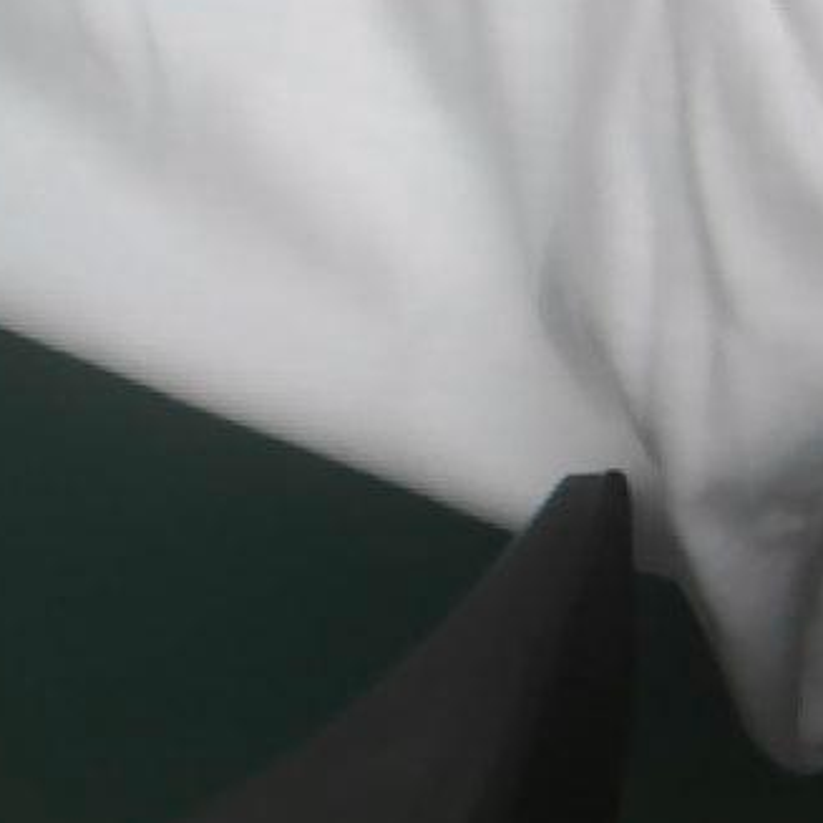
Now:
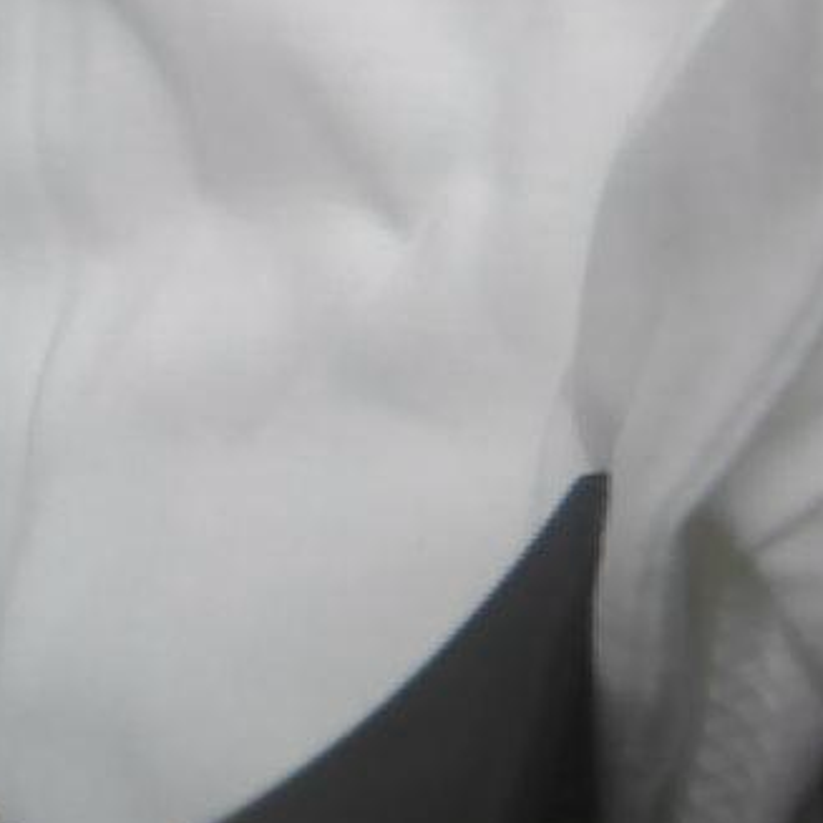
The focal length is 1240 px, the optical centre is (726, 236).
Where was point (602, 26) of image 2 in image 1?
out of view
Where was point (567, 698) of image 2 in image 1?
on the gripper
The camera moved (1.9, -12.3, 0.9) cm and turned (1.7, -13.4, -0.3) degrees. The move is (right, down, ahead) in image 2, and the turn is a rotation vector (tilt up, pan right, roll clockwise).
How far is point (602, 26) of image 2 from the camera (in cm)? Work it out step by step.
Match in image 1: out of view, so can't triangulate
Depth by eye ≈ 15.2 cm
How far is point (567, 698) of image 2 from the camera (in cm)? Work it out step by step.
Match in image 1: it moves with the camera, so can't triangulate
Depth by eye ≈ 8.1 cm
